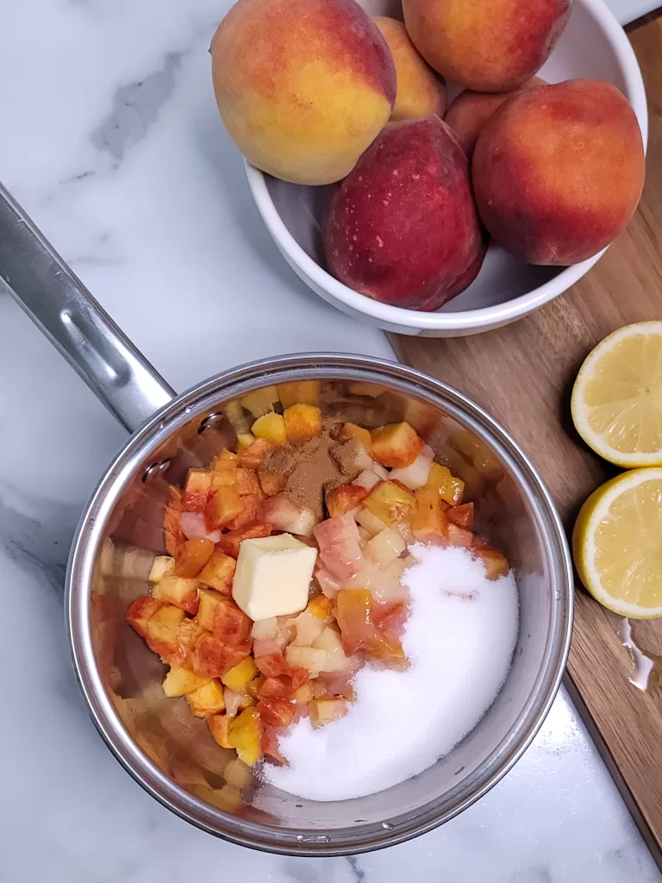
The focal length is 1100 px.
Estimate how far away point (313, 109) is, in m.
0.37
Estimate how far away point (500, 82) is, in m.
0.40
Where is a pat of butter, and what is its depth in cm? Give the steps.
Position in the image: (272, 576)
Edges: (246, 613), (299, 540)
Span in pixels = sqrt((299 - 246)^2 + (613 - 540)^2) = 90 px
Physical span ≈ 3.4 cm
Distance = focal length * physical span / span in pixels = 1100 * 3.4 / 90 = 41.6 cm
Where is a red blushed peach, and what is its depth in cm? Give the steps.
Position in the image: (406, 219)
Edges: (392, 303), (421, 120)
Span in pixels = sqrt((421 - 392)^2 + (303 - 120)^2) = 185 px
Physical span ≈ 6.7 cm
Distance = focal length * physical span / span in pixels = 1100 * 6.7 / 185 = 39.8 cm
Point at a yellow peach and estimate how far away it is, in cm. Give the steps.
Position in the image: (411, 75)
Edges: (384, 15), (427, 115)
Span in pixels = sqrt((427 - 384)^2 + (115 - 15)^2) = 109 px
Physical span ≈ 4.1 cm
Distance = focal length * physical span / span in pixels = 1100 * 4.1 / 109 = 41.4 cm
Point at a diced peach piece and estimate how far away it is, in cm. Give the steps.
Position in the image: (364, 628)
Edges: (338, 592), (390, 661)
Span in pixels = sqrt((390 - 338)^2 + (661 - 592)^2) = 86 px
Physical span ≈ 3.3 cm
Distance = focal length * physical span / span in pixels = 1100 * 3.3 / 86 = 42.2 cm
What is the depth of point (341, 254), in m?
0.41
